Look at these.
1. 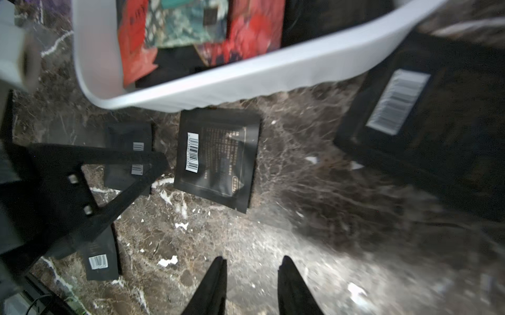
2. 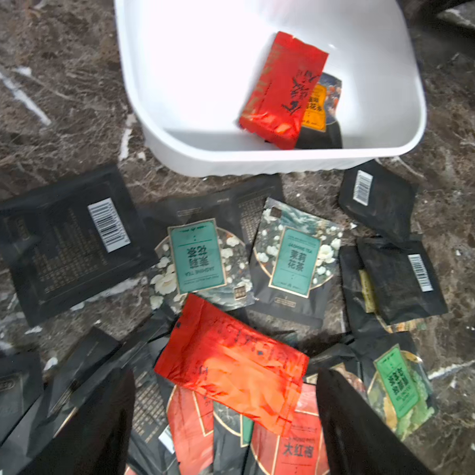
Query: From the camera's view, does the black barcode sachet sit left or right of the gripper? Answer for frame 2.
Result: left
